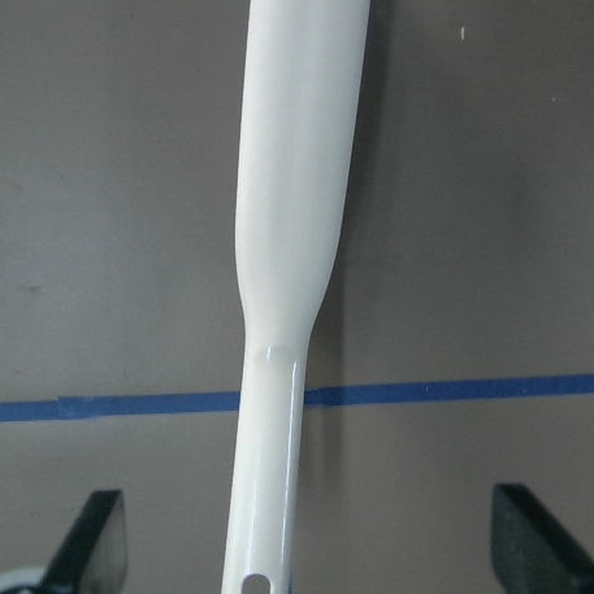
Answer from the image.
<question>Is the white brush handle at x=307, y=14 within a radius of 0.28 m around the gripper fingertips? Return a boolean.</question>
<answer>True</answer>
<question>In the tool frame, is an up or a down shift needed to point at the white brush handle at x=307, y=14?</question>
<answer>Up</answer>
